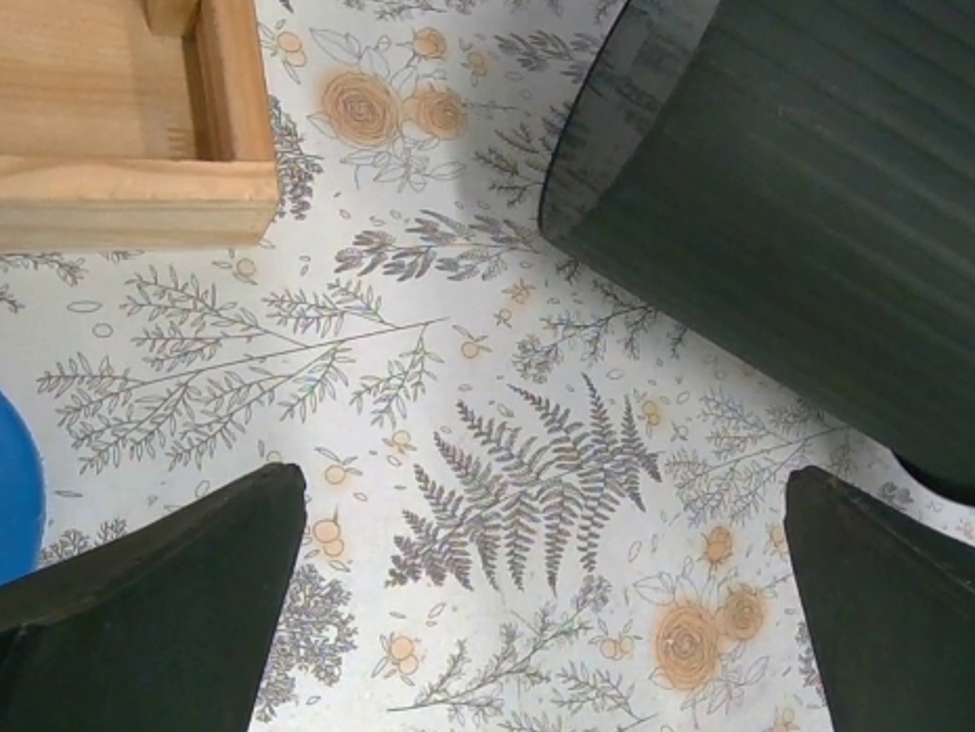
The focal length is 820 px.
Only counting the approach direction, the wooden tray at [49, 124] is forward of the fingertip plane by 201 millimeters.
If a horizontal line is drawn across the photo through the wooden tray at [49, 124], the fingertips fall below it.
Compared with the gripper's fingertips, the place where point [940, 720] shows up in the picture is lower.
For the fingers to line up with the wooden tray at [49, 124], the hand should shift 197 millimeters left.
